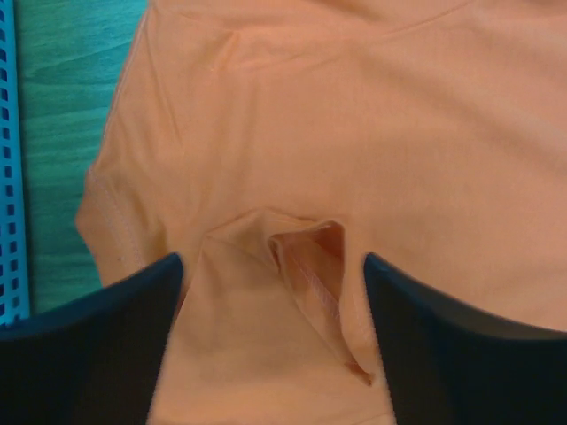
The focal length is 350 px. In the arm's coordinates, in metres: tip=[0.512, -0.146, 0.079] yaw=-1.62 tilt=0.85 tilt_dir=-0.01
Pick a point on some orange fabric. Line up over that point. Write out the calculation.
Orange fabric: at (290, 137)
Going straight down, the gripper lands at: (280, 246)
Error right in the picture ≈ 0.006 m
Error up in the picture ≈ 0.063 m
Picture right, in the arm's axes = (cos(yaw), sin(yaw)) = (cos(-1.62), sin(-1.62)) = (-0.049, -0.999)
Picture up, in the arm's axes = (-sin(yaw), cos(yaw)) = (0.999, -0.049)
Move = error right · picture right + error up · picture up = 0.006 · (-0.049, -0.999) + 0.063 · (0.999, -0.049) = (0.063, -0.009) m
New position = tip + move = (0.512, -0.146) + (0.063, -0.009) = (0.575, -0.155) m
Length of the move = √(0.063² + (-0.009)²) = 0.064 m
Lined up before the move (within 0.02 m)? 0.064 ≥ 0.02, so no
